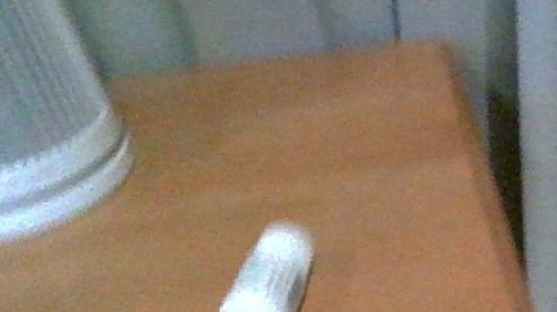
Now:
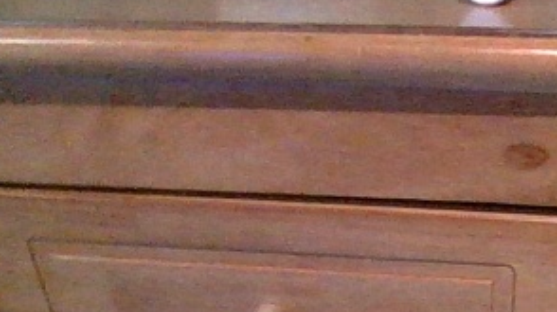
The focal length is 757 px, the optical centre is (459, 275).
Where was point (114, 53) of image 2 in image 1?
out of view
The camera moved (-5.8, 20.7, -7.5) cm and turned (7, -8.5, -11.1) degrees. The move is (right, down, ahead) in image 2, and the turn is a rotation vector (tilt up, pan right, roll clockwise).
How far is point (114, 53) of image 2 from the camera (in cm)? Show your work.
In image 1: out of view, so can't triangulate
Depth by eye: about 37.2 cm
